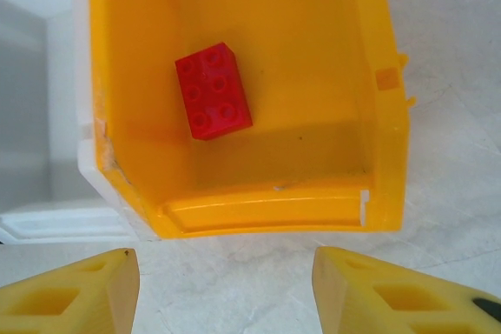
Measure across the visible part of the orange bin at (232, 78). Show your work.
Actual span ≈ 12.2 cm
Edges: (93, 83), (401, 73)
Span in pixels = √((401 − 93)² + (83 − 73)²) = 308 px
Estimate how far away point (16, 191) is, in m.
0.231
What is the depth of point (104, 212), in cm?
18.5
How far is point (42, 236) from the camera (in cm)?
21.1
